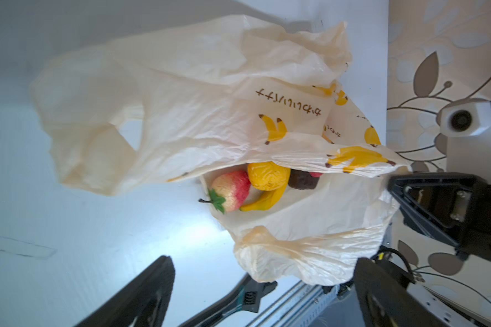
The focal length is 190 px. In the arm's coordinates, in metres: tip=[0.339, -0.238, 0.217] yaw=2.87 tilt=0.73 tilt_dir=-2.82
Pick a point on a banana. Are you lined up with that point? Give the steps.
Banana: pixel (267, 200)
Where the gripper would land if lowered vertically: (178, 191)
Error right in the image ≈ 0.135 m
Error up in the image ≈ -0.030 m
Image right, in the arm's axes = (cos(yaw), sin(yaw)) = (cos(2.87), sin(2.87)) = (-0.963, 0.268)
Image up, in the arm's axes = (-sin(yaw), cos(yaw)) = (-0.268, -0.963)
Move = error right × image right + error up × image up = 0.135 × (-0.963, 0.268) + (-0.030) × (-0.268, -0.963) = (-0.122, 0.065) m
Target = tip + move = (0.339, -0.238) + (-0.122, 0.065) = (0.217, -0.173) m
Length of the move = √((-0.122)² + 0.065²) = 0.138 m
Lined up (within 0.02 m)? 0.138 ≥ 0.02, so no
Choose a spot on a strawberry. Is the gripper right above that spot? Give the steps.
Strawberry: pixel (230, 192)
Where the gripper would land if lowered vertically: (178, 191)
Error right in the image ≈ 0.057 m
Error up in the image ≈ -0.003 m
Image right, in the arm's axes = (cos(yaw), sin(yaw)) = (cos(2.87), sin(2.87)) = (-0.963, 0.268)
Image up, in the arm's axes = (-sin(yaw), cos(yaw)) = (-0.268, -0.963)
Move = error right × image right + error up × image up = 0.057 × (-0.963, 0.268) + (-0.003) × (-0.268, -0.963) = (-0.054, 0.018) m
Target = tip + move = (0.339, -0.238) + (-0.054, 0.018) = (0.285, -0.220) m
Length of the move = √((-0.054)² + 0.018²) = 0.057 m
Lined up (within 0.02 m)? 0.057 ≥ 0.02, so no
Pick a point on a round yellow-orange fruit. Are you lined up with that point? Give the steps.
Round yellow-orange fruit: pixel (267, 175)
Where the gripper would land if lowered vertically: (178, 191)
Error right in the image ≈ 0.111 m
Error up in the image ≈ 0.016 m
Image right, in the arm's axes = (cos(yaw), sin(yaw)) = (cos(2.87), sin(2.87)) = (-0.963, 0.268)
Image up, in the arm's axes = (-sin(yaw), cos(yaw)) = (-0.268, -0.963)
Move = error right × image right + error up × image up = 0.111 × (-0.963, 0.268) + 0.016 × (-0.268, -0.963) = (-0.111, 0.014) m
Target = tip + move = (0.339, -0.238) + (-0.111, 0.014) = (0.228, -0.224) m
Length of the move = √((-0.111)² + 0.014²) = 0.112 m
Lined up (within 0.02 m)? 0.112 ≥ 0.02, so no
